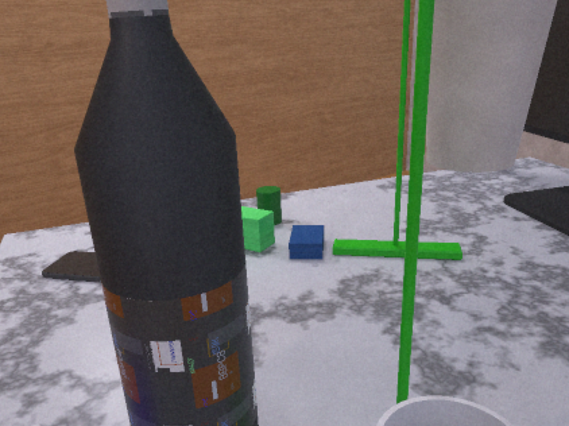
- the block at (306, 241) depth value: 67.8 cm
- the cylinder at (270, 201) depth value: 78.3 cm
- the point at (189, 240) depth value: 27.1 cm
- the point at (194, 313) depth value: 28.5 cm
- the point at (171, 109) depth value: 25.9 cm
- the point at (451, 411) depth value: 26.1 cm
